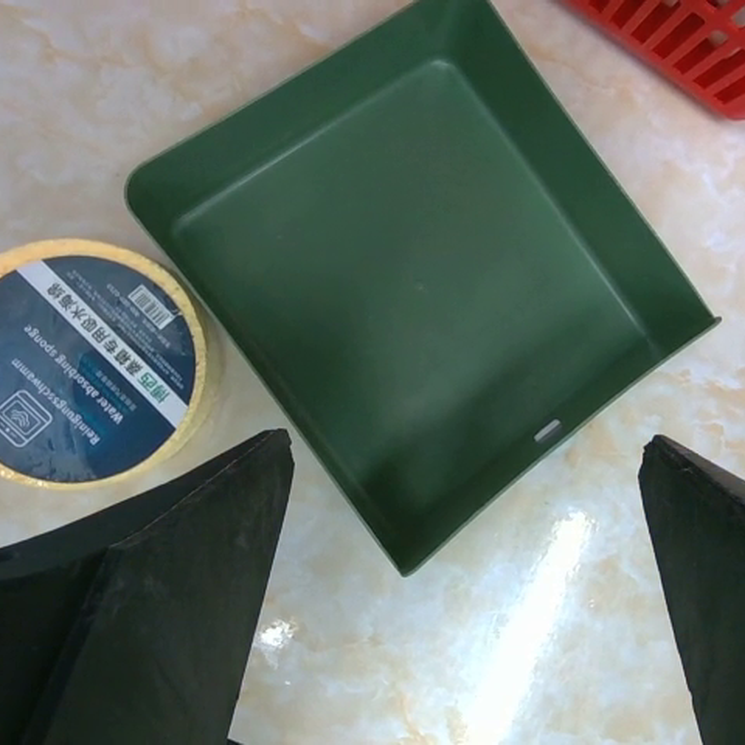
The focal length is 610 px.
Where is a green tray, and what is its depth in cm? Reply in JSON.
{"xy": [407, 236], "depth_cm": 31.8}
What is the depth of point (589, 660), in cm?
32.3
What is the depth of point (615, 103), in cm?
34.7
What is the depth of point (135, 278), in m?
0.26
